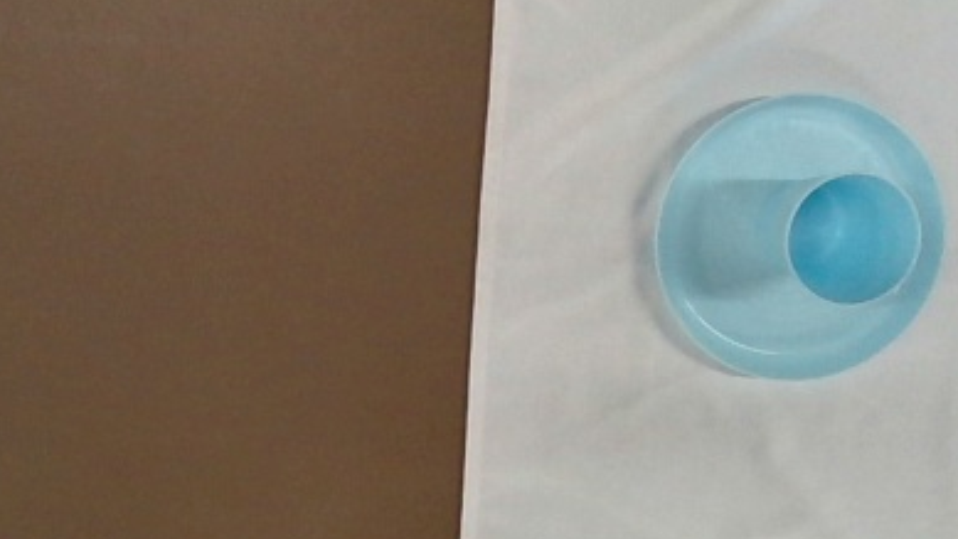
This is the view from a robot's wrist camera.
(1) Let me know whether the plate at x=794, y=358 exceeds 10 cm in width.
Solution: yep
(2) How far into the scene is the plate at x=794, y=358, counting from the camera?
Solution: around 62.9 cm
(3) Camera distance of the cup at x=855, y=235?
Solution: around 57.4 cm
